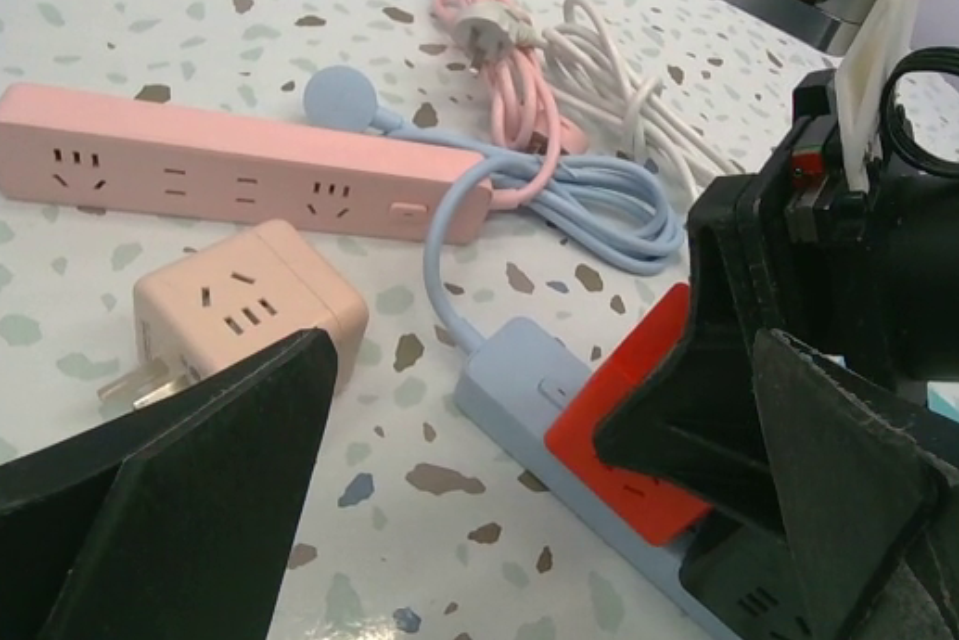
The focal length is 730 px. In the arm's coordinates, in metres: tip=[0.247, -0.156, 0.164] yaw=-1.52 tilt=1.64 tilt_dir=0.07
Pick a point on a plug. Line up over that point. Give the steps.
Plug: at (225, 303)
Spot straight below the gripper: (398, 600)
Gap right in the image ~ -0.079 m
Gap up in the image ~ 0.064 m
Image right, in the arm's axes = (cos(yaw), sin(yaw)) = (cos(-1.52), sin(-1.52)) = (0.051, -0.999)
Image up, in the arm's axes = (-sin(yaw), cos(yaw)) = (0.999, 0.051)
Move = gap right * image right + gap up * image up = -0.079 * (0.051, -0.999) + 0.064 * (0.999, 0.051) = (0.060, 0.082) m
New position = tip + move = (0.247, -0.156) + (0.060, 0.082) = (0.307, -0.074) m
Distance to move = sqrt(0.060**2 + 0.082**2) = 0.102 m
Lined up already (within 0.02 m)? 0.102 >= 0.02, so no
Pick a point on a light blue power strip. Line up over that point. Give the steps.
Light blue power strip: at (518, 383)
Spot straight below the gripper: (398, 600)
Gap right in the image ~ 0.031 m
Gap up in the image ~ 0.079 m
Image right, in the arm's axes = (cos(yaw), sin(yaw)) = (cos(-1.52), sin(-1.52)) = (0.051, -0.999)
Image up, in the arm's axes = (-sin(yaw), cos(yaw)) = (0.999, 0.051)
Move = gap right * image right + gap up * image up = 0.031 * (0.051, -0.999) + 0.079 * (0.999, 0.051) = (0.081, -0.027) m
New position = tip + move = (0.247, -0.156) + (0.081, -0.027) = (0.328, -0.183) m
Distance to move = sqrt(0.081**2 + (-0.027)**2) = 0.085 m
Lined up already (within 0.02 m)? 0.085 >= 0.02, so no
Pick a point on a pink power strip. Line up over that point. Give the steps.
Pink power strip: at (69, 147)
Spot straight below the gripper: (398, 600)
Gap right in the image ~ -0.160 m
Gap up in the image ~ 0.136 m
Image right, in the arm's axes = (cos(yaw), sin(yaw)) = (cos(-1.52), sin(-1.52)) = (0.051, -0.999)
Image up, in the arm's axes = (-sin(yaw), cos(yaw)) = (0.999, 0.051)
Move = gap right * image right + gap up * image up = -0.160 * (0.051, -0.999) + 0.136 * (0.999, 0.051) = (0.128, 0.167) m
New position = tip + move = (0.247, -0.156) + (0.128, 0.167) = (0.375, 0.011) m
Distance to move = sqrt(0.128**2 + 0.167**2) = 0.210 m
Lined up already (within 0.02 m)? 0.210 >= 0.02, so no
